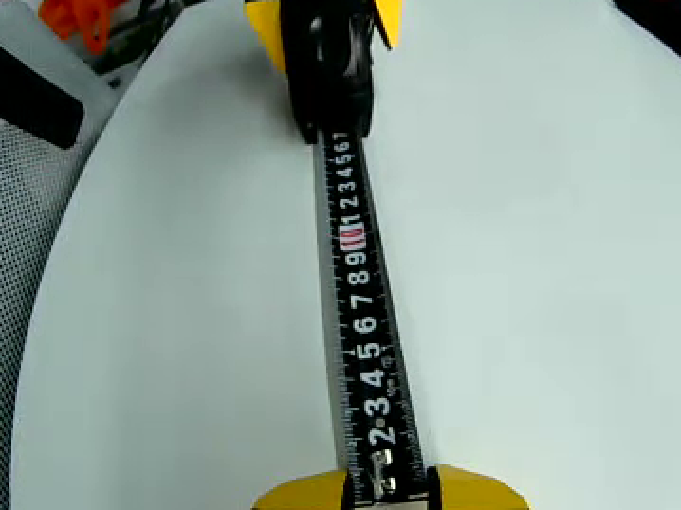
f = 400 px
[INFO] the tape measure est. width (inches): 1
